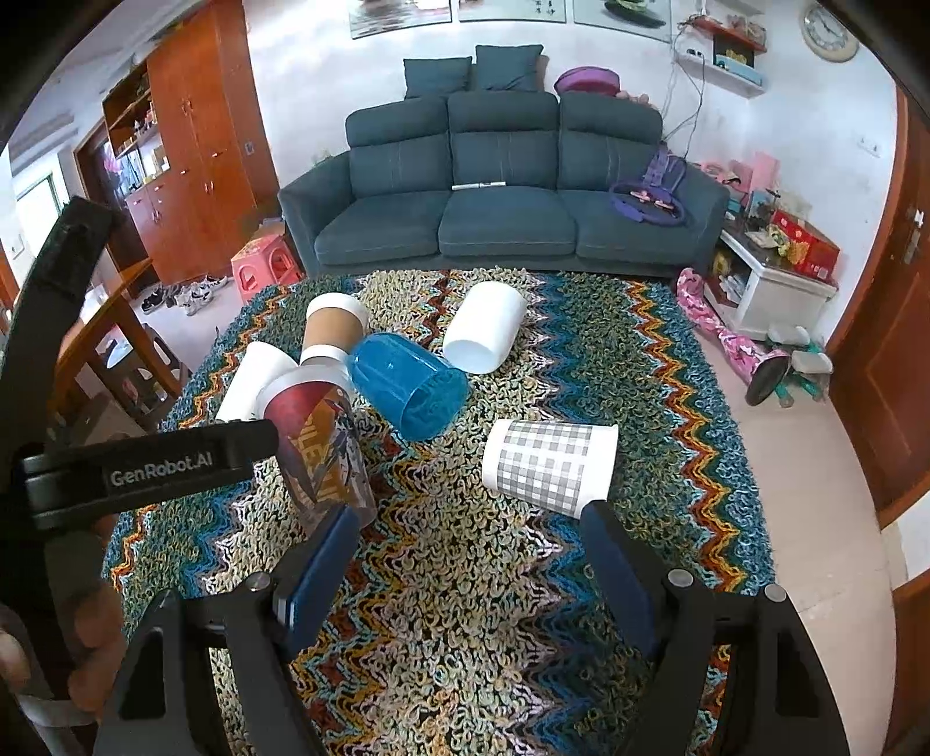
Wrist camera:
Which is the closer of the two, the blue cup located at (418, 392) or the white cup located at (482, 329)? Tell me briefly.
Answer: The blue cup is in front.
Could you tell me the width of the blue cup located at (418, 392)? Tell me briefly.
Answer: It's about 2.5 in across.
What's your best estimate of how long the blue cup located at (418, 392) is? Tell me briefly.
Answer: Best guess, 4.2 in.
